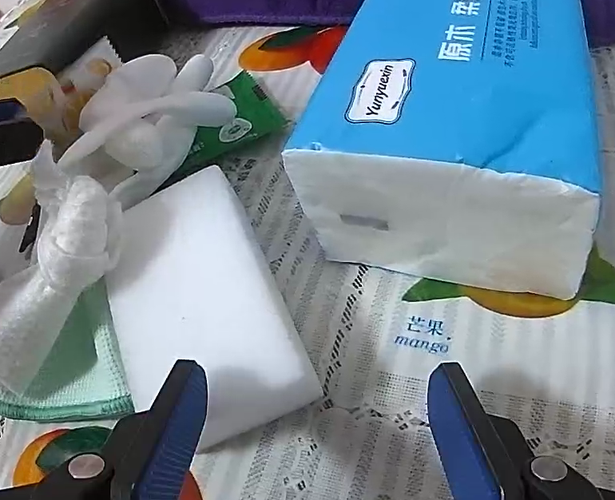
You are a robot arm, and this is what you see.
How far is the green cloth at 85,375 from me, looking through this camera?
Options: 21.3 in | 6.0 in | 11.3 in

6.0 in

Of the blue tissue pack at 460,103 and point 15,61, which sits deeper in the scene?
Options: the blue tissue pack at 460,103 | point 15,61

point 15,61

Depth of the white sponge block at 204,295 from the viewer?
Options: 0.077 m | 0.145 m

0.145 m

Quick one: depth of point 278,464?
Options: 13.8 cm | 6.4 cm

13.8 cm

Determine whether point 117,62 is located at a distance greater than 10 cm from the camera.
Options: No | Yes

Yes

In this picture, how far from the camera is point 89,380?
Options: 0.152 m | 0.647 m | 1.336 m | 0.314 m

0.152 m

